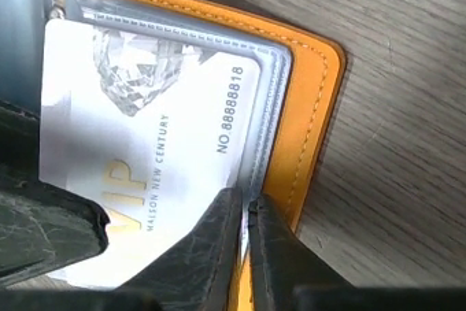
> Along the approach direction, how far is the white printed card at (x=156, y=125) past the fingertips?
1.3cm
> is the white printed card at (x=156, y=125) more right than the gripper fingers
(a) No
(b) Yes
a
